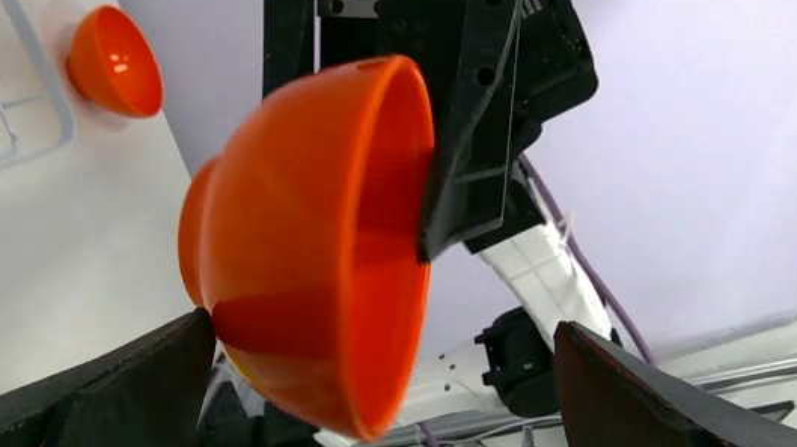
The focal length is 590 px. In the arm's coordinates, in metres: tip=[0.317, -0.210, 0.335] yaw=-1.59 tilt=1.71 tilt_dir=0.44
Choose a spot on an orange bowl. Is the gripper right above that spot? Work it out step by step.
Orange bowl: pixel (303, 218)
Spot straight below the gripper: left of the image
Gap right in the image ≈ -0.036 m, ignoring height (the point only appears right of the landing spot because of the viewpoint)
Gap up in the image ≈ -0.012 m
Image right, in the arm's axes = (cos(yaw), sin(yaw)) = (cos(-1.59), sin(-1.59)) = (-0.019, -1.000)
Image up, in the arm's axes = (-sin(yaw), cos(yaw)) = (1.000, -0.019)
Move = gap right × image right + gap up × image up = -0.036 × (-0.019, -1.000) + (-0.012) × (1.000, -0.019) = (-0.011, 0.036) m
Goal = tip + move = (0.317, -0.210) + (-0.011, 0.036) = (0.306, -0.174) m
Length of the move = √((-0.011)² + 0.036²) = 0.038 m
Lined up (within 0.02 m)? 0.038 ≥ 0.02, so no
